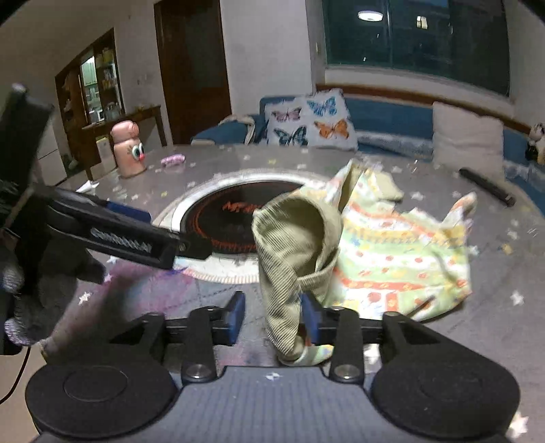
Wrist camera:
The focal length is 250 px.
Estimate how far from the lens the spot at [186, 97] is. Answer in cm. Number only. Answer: 242.1
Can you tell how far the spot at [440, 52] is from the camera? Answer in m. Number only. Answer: 1.577
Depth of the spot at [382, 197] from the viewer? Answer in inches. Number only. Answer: 14.1
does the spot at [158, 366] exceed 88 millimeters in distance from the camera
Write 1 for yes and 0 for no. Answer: 0
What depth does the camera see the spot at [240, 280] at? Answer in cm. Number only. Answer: 26.4
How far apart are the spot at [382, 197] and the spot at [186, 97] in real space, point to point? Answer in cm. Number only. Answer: 277.9
